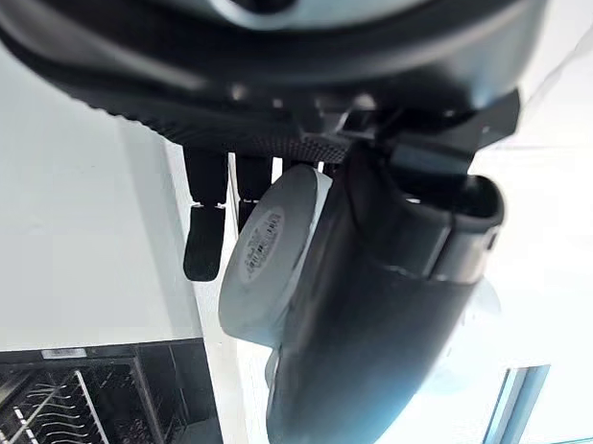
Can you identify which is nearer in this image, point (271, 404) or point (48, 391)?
point (271, 404)

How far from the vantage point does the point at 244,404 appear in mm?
453

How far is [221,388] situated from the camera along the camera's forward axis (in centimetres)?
44.0

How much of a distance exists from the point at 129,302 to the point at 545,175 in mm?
666

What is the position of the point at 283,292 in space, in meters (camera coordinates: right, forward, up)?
(-0.004, 0.083, -0.020)

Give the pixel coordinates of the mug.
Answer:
(271, 268)

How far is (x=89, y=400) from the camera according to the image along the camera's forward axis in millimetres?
521

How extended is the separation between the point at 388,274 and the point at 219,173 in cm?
10.6

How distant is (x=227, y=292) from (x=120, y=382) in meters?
0.541

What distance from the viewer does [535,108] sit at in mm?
424

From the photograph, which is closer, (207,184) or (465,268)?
(465,268)

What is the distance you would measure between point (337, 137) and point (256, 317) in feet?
0.193

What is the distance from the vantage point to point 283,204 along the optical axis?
108 mm

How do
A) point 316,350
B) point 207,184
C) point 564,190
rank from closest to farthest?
point 316,350 < point 207,184 < point 564,190

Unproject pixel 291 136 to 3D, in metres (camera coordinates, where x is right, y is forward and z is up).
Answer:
(-0.001, 0.068, 0.020)

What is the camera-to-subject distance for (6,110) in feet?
1.171

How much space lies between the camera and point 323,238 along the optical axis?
0.212ft

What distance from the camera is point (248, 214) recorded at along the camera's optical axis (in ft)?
0.475
